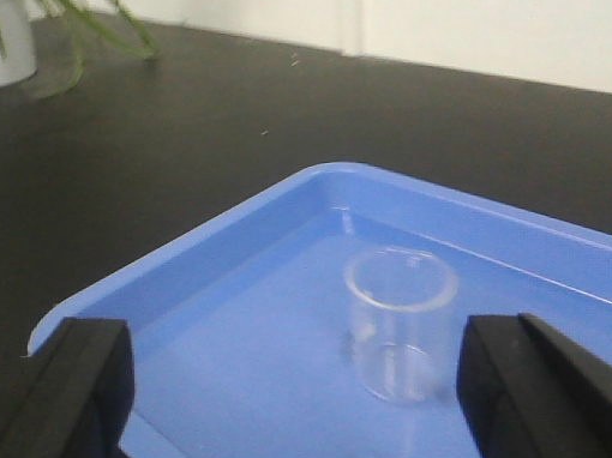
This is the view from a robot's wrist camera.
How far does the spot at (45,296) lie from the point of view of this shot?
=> 363 millimetres
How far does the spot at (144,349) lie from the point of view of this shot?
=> 318 millimetres
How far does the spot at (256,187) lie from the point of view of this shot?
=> 473 millimetres
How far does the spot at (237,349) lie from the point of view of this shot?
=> 315 millimetres
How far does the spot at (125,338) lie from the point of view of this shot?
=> 107 millimetres
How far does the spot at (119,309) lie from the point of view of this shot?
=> 317 millimetres
